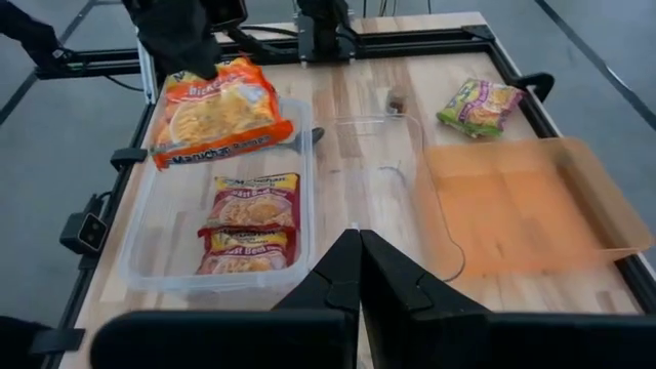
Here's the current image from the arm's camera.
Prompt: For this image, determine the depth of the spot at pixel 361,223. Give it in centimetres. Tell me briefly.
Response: Roughly 50 cm.

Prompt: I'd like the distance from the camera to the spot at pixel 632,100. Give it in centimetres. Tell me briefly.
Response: Somewhere near 197 cm.

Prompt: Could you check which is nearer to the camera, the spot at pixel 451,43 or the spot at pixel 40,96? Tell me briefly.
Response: The spot at pixel 451,43 is closer to the camera.

